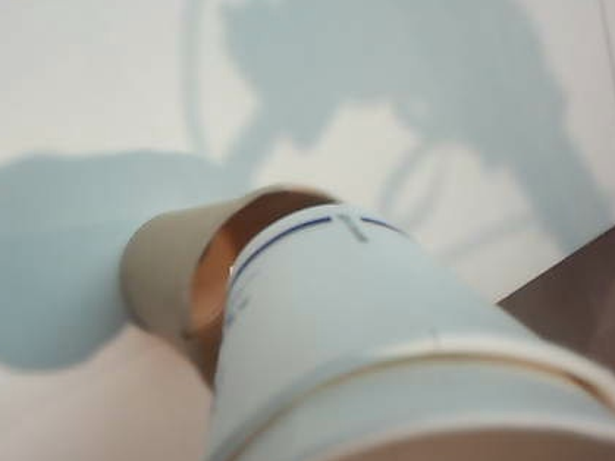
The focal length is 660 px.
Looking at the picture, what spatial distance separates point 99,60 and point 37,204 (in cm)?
6.3

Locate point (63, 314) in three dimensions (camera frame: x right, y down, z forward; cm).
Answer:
(-9.8, 3.4, 26.2)

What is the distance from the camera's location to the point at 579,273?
67.35 inches

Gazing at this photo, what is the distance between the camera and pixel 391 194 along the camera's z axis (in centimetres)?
35.4

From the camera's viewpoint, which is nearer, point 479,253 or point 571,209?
point 479,253

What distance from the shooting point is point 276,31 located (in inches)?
12.15

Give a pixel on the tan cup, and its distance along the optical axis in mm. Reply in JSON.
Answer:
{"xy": [160, 276], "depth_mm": 211}

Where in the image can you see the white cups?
(407,378)

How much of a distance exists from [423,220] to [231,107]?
5.11 inches

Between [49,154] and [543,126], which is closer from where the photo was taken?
[49,154]

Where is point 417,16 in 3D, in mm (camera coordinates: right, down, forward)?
(57, -111, 355)

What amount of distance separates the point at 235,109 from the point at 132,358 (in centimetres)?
11.9

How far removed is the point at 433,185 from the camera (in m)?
0.371

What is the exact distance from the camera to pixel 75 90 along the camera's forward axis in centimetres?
25.9

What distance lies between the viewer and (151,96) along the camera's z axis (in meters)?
0.277

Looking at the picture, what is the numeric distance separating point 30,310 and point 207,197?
8.9cm

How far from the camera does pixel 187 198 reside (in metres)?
0.289

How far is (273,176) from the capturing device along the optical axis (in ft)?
1.027

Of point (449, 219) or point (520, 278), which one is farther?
point (520, 278)
